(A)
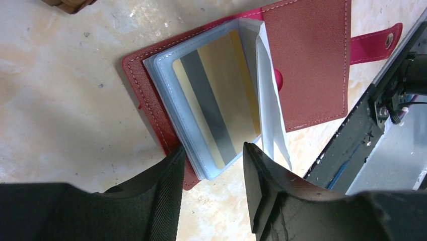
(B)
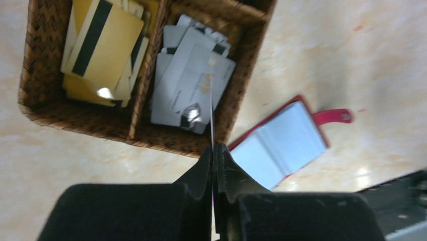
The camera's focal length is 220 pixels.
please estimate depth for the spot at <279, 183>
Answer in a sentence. From the lens, the spot at <279, 183> is about 345 millimeters away.
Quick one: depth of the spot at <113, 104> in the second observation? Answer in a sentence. The estimated depth of the spot at <113, 104> in the second observation from the camera is 258 millimeters.
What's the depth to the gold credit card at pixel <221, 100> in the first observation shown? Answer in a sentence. The gold credit card at pixel <221, 100> in the first observation shown lies at roughly 148 millimeters from the camera.
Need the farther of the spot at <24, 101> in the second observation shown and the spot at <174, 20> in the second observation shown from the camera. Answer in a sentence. In terms of distance to the camera, between the spot at <24, 101> in the second observation shown and the spot at <174, 20> in the second observation shown the larger belongs to the spot at <174, 20> in the second observation shown.
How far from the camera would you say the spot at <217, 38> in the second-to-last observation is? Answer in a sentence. The distance from the camera to the spot at <217, 38> in the second-to-last observation is 135 millimeters.
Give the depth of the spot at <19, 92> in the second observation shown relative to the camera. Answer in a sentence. The photo places the spot at <19, 92> in the second observation shown at a depth of 181 millimeters.
